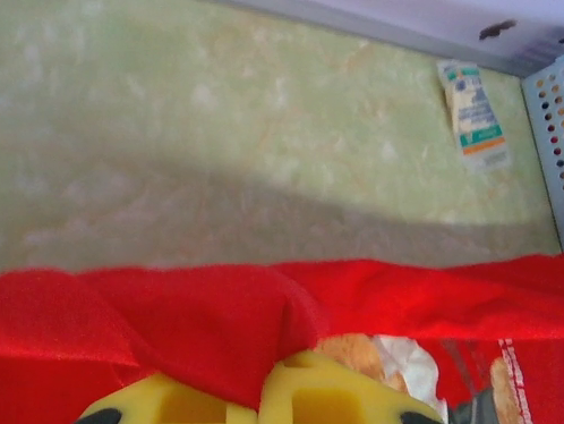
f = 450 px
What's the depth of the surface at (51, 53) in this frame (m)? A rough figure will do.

0.27

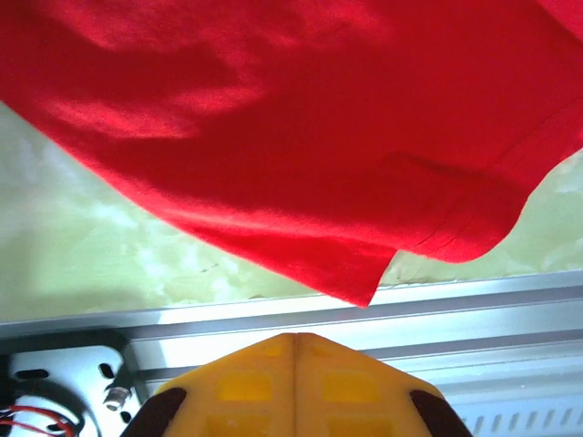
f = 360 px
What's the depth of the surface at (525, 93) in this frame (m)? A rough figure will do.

0.13

